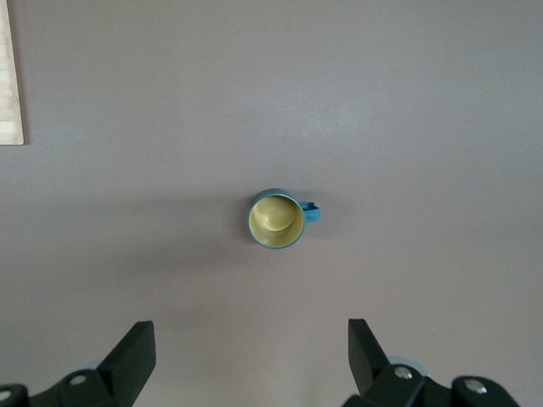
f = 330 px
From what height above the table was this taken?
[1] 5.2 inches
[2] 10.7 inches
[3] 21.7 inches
3
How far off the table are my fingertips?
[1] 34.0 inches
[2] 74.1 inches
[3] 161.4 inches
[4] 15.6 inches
4
